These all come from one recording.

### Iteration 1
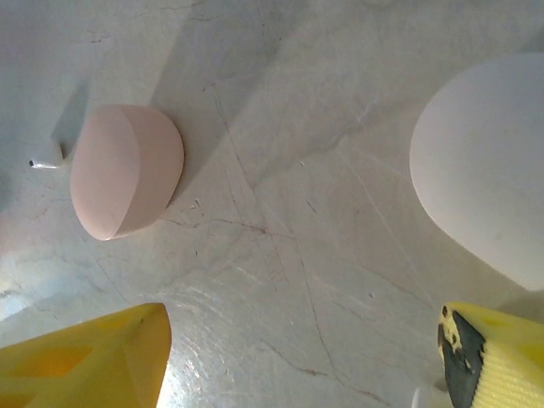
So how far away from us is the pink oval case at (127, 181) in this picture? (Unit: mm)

138 mm


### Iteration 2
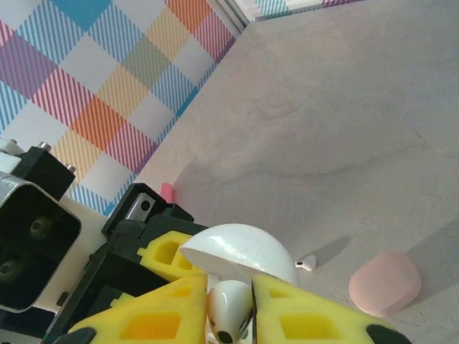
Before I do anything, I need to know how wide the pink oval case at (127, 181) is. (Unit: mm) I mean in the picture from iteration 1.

48 mm

